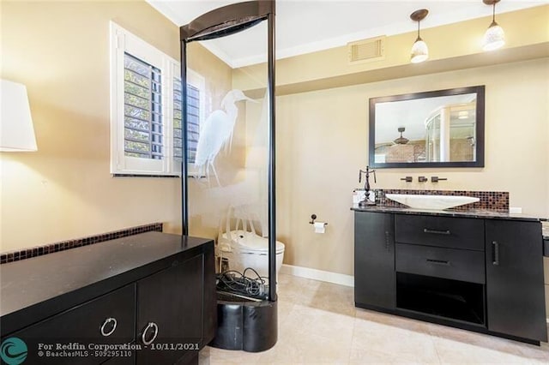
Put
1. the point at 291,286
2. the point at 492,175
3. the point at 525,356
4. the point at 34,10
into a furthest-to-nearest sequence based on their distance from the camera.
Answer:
1. the point at 291,286
2. the point at 492,175
3. the point at 525,356
4. the point at 34,10

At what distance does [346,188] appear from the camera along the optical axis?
2.69 meters

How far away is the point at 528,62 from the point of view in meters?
2.05

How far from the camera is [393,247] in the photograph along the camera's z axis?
206 cm

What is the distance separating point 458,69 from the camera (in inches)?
88.0

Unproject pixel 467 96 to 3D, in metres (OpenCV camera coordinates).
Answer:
(1.70, -0.76, 2.21)

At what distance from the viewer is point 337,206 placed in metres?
2.74

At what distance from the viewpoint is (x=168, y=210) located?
1989 millimetres

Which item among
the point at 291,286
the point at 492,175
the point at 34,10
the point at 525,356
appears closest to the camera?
the point at 34,10

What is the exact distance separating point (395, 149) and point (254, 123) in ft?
4.78

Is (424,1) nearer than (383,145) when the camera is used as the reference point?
Yes

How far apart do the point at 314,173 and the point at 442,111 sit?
133 cm

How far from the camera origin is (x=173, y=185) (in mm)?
2043

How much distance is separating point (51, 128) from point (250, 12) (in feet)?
4.39

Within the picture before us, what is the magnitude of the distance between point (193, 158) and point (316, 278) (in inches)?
74.7

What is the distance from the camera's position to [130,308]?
1035 mm

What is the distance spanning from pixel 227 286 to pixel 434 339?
1529mm

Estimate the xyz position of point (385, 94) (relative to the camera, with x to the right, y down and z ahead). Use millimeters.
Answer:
(1115, -883, 2514)

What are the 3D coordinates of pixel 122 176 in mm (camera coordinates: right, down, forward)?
(-1001, -42, 1646)

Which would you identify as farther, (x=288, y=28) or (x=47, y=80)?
(x=288, y=28)

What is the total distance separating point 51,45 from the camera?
129 cm

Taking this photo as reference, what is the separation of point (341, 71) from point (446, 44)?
83 centimetres

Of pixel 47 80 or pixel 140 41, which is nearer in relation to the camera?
pixel 47 80
